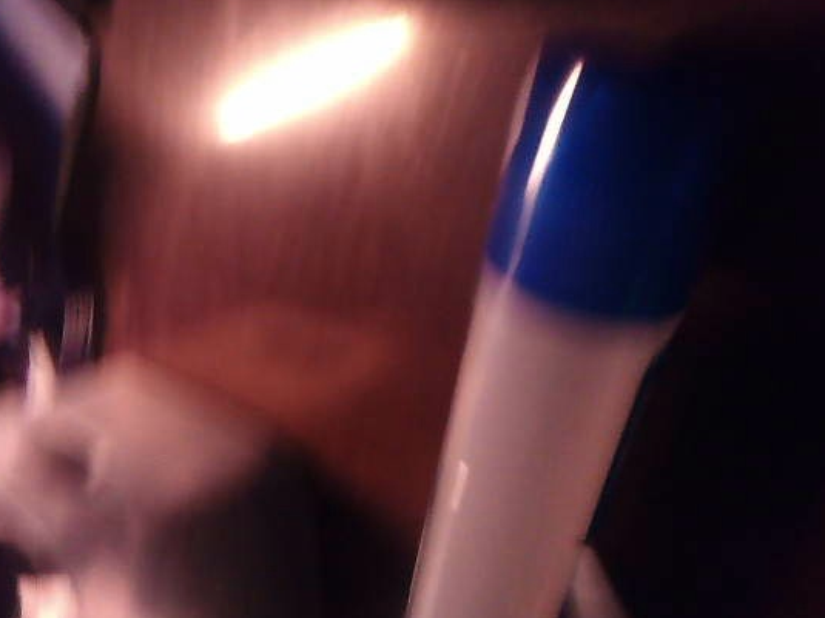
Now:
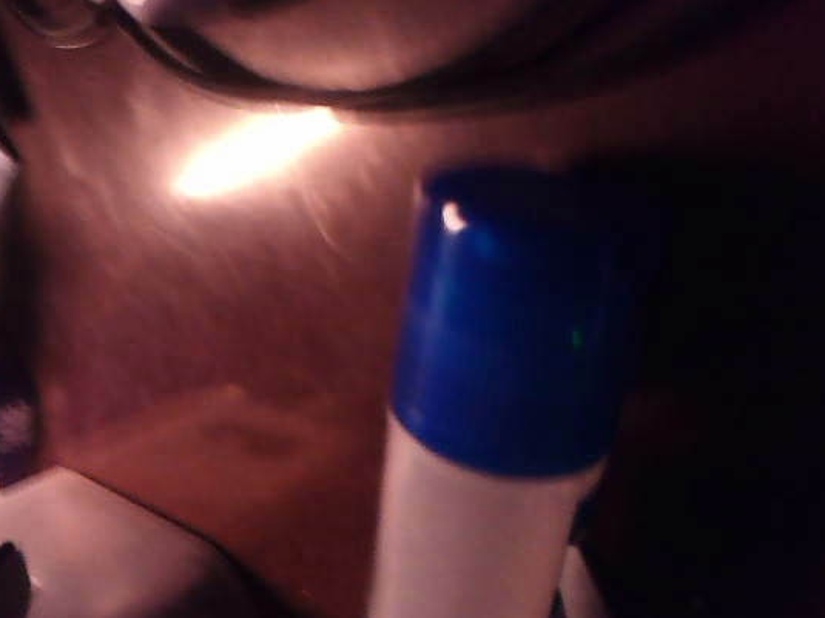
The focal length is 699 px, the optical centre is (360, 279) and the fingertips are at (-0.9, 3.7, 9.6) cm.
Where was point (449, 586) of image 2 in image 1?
[527, 427]
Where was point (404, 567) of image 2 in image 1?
[486, 413]
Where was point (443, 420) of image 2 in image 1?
[547, 263]
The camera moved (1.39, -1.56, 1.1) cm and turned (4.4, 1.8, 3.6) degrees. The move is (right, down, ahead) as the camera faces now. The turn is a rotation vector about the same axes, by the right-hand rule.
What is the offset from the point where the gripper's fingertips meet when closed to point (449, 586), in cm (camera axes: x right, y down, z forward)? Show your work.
Match in image 1: (527, 427)
Lens distortion: small
Without the rotation = (527, 427) rotated by (-4.4, -1.8, -3.6) degrees = (518, 472)
Shift in y = 472 - 586 = -114 px
Pixels from centre = 472 - 279 = 193 px
Depth = (focal length * move down - pixels from centre * move ahead) / shift = (699 * (-1.56) - 193 * 1.1) / (-114) = (-1090.44 - 212.3) / (-114) = -1302.74 / (-114) = 11.4 cm
Right of the camera = (x - centre x) * depth / focal length = (449 - 360) * 11.4 / 699 = 1.5 cm
Down from the camera = (y - centre y) * depth / focal length = (586 - 279) * 11.4 / 699 = 5.0 cm
Offset = (right, down, depth) - fingertips = (1.5, 5.0, 11.4) - (-0.9, 3.7, 9.6) = (2.4, 1.3, 1.8) cm
Would the fingertips close on that exact spot? no
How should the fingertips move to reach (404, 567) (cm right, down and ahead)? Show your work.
Match in image 1: (486, 413)
Lens distortion: small
Without the rotation = (486, 413) rotated by (-4.4, -1.8, -3.6) degrees = (475, 461)
Shift in y = 461 - 567 = -106 px
Pixels from centre = 461 - 279 = 182 px
Depth = (focal length * move down - pixels from centre * move ahead) / shift = (699 * (-1.56) - 182 * 1.1) / (-106) = (-1090.44 - 200.2) / (-106) = -1290.64 / (-106) = 12.2 cm
Right of the camera = (x - centre x) * depth / focal length = (404 - 360) * 12.2 / 699 = 0.8 cm
Down from the camera = (y - centre y) * depth / focal length = (567 - 279) * 12.2 / 699 = 5.0 cm
Offset = (right, down, depth) - fingertips = (0.8, 5.0, 12.2) - (-0.9, 3.7, 9.6) = (1.7, 1.3, 2.6) cm
Would the fingertips close on that exact spot? no
